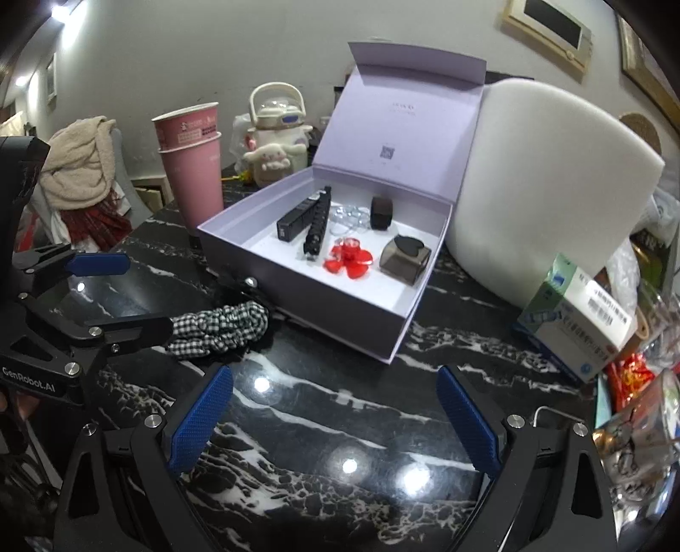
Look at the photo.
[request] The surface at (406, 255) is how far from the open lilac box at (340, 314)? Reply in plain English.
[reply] Looks like 0.105 m.
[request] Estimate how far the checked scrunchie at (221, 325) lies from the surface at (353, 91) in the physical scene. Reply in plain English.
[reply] 0.407 m
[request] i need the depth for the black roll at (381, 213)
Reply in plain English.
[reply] It's roughly 0.323 m from the lens.
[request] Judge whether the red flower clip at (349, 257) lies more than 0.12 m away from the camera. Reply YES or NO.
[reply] YES
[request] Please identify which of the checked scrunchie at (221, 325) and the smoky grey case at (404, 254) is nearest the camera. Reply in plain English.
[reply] Looks like the checked scrunchie.
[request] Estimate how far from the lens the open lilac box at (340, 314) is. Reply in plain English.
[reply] That's 0.202 m.
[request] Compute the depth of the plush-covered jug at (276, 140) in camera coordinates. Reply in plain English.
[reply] Maybe 0.352 m.
